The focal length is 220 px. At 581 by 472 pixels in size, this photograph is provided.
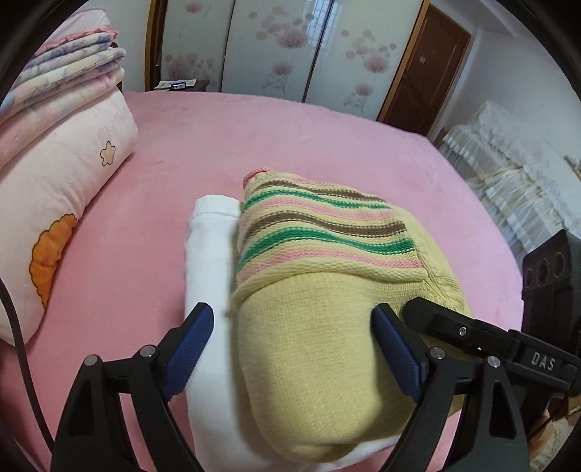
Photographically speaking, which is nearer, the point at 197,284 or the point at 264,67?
the point at 197,284

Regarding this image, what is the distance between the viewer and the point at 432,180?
2.665 ft

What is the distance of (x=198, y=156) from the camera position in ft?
1.849

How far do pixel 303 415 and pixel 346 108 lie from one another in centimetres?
208.1

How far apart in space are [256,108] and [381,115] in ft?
4.581

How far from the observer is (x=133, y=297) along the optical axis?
0.963ft

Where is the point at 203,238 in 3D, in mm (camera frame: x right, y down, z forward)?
(-67, -7, 168)

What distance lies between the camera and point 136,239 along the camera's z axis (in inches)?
14.15

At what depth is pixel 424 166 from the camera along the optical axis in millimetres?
892

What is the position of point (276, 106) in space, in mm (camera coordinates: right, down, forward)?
(-61, -703, 959)

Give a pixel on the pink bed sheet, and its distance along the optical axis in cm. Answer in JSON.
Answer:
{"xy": [291, 145], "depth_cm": 70.2}

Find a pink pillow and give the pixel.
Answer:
[55, 203]

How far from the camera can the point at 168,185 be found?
0.468 meters

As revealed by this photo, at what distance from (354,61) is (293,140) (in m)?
1.347

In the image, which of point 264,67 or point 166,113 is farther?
point 264,67

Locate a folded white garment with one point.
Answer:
[209, 254]

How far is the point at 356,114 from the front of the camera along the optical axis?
1683 millimetres

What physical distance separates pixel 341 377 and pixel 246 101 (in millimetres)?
1177

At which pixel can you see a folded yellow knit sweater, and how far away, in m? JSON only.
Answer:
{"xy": [327, 291], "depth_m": 0.110}

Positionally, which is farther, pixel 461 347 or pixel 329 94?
pixel 329 94

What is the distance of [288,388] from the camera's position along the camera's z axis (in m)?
0.084
